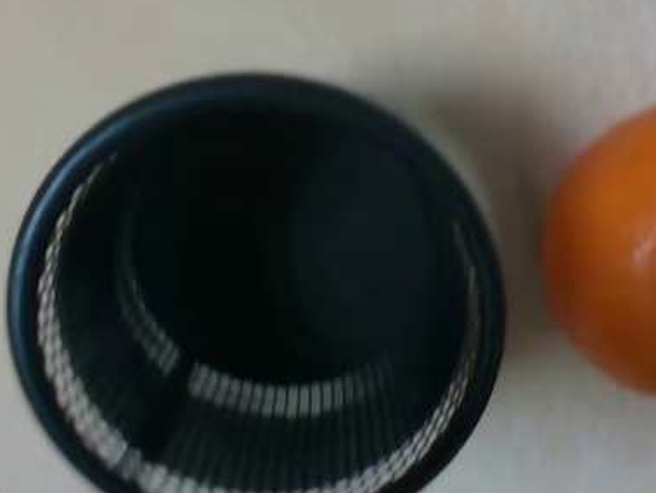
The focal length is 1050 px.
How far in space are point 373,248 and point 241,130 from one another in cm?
4.5

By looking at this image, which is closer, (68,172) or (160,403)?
(68,172)

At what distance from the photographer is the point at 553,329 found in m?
0.285

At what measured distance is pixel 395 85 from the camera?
274mm

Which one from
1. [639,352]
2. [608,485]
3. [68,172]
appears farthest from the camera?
[608,485]

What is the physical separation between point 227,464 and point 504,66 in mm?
124

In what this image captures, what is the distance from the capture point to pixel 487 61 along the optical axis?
0.897ft

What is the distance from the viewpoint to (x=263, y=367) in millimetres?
275

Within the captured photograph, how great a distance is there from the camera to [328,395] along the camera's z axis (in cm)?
26.7

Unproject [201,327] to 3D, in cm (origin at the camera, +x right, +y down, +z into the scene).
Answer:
(-3.3, 2.1, 27.3)

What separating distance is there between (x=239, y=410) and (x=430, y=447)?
0.197ft

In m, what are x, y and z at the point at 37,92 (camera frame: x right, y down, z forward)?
(-0.072, -0.038, 0.270)

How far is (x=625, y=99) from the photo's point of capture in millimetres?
275

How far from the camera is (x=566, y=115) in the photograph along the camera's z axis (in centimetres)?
27.6

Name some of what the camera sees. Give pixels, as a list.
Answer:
- mesh cup [255, 308]

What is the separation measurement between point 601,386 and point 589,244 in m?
0.061

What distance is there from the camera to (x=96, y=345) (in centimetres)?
23.0

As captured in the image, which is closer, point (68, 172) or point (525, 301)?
point (68, 172)
